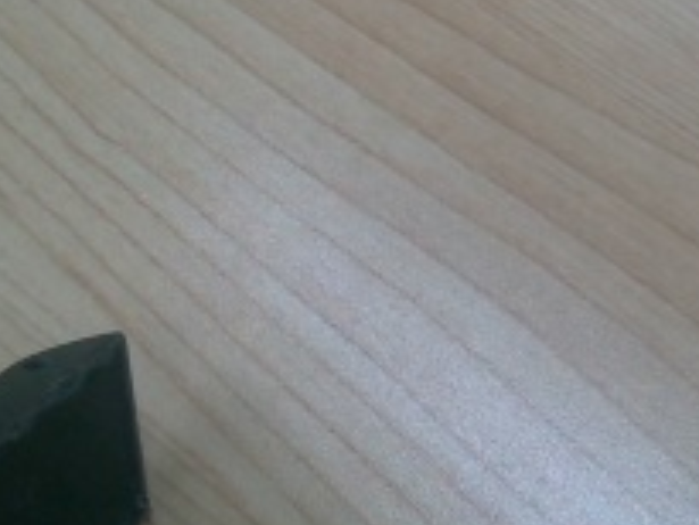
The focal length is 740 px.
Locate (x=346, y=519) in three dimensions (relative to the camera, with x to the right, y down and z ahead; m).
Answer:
(0.000, 0.034, 0.095)

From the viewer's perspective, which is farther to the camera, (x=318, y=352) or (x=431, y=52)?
(x=431, y=52)

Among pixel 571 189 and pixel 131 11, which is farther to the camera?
pixel 131 11

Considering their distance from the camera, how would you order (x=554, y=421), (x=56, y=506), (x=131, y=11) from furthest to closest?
1. (x=131, y=11)
2. (x=554, y=421)
3. (x=56, y=506)

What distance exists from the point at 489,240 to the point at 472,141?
0.063ft

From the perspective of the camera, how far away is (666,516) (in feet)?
0.296

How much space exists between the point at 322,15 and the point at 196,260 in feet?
0.177

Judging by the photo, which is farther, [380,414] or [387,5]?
[387,5]

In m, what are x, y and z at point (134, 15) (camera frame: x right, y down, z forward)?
(-0.039, -0.045, 0.145)

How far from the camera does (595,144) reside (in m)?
0.120

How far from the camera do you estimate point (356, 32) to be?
0.137 meters

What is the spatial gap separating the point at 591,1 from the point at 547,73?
0.066 ft

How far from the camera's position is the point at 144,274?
0.383ft

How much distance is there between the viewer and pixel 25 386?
7.3 centimetres

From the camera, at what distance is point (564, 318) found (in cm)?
10.5

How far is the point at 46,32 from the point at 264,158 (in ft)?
0.169

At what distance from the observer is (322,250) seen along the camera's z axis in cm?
11.5

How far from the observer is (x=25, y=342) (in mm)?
113

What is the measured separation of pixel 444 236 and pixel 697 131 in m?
0.047

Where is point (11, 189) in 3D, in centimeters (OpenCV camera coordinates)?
(-5.4, -1.1, 12.7)

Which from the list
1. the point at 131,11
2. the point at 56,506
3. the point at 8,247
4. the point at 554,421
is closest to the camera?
the point at 56,506

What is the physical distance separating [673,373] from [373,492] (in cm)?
4.5

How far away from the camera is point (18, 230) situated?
123mm
